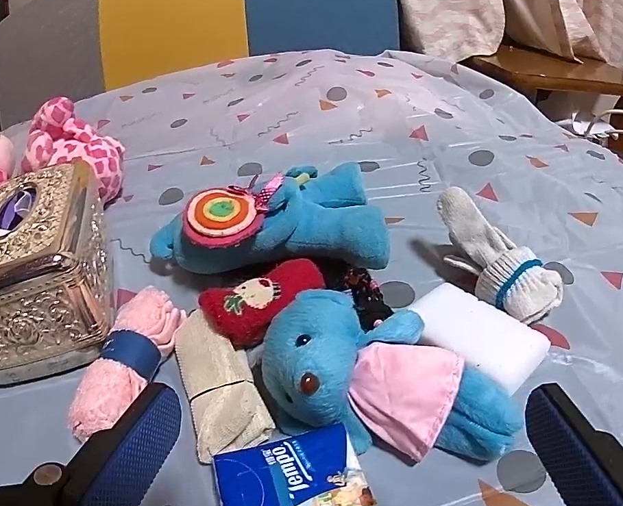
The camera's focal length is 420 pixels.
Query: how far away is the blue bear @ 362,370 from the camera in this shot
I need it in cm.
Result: 21.3 cm
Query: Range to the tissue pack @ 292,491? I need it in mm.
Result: 179 mm
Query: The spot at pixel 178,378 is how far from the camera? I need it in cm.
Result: 27.0 cm
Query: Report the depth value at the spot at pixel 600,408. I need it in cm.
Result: 21.4 cm
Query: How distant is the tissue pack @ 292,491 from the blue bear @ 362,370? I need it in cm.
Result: 7.2 cm
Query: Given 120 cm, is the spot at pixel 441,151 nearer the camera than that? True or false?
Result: True
